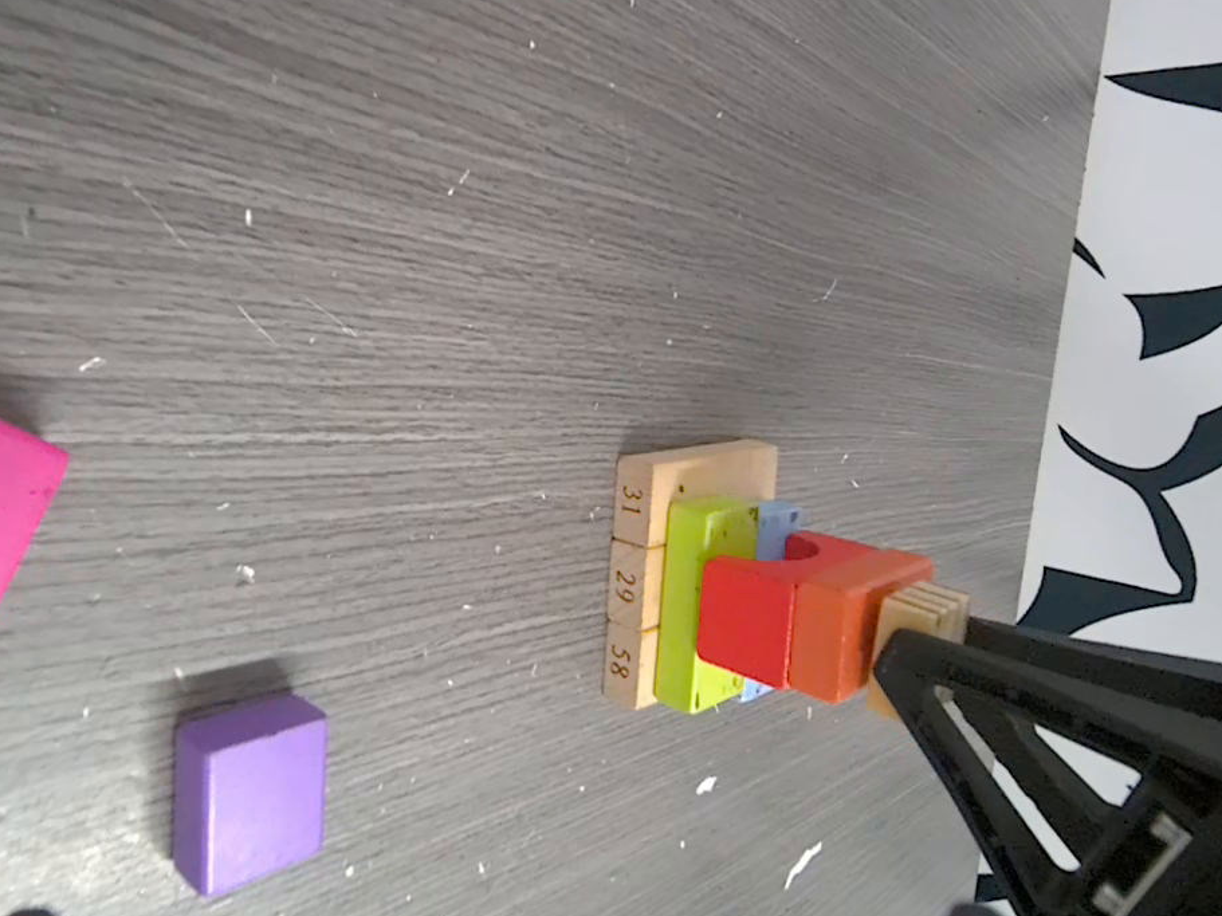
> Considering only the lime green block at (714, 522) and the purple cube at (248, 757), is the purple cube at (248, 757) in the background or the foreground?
The foreground.
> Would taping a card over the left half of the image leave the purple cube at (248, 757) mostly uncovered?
No.
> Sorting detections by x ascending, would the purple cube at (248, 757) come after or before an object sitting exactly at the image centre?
Before.
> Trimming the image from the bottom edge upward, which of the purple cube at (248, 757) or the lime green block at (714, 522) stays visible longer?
The lime green block.
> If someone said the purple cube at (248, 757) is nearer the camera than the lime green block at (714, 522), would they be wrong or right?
Right.
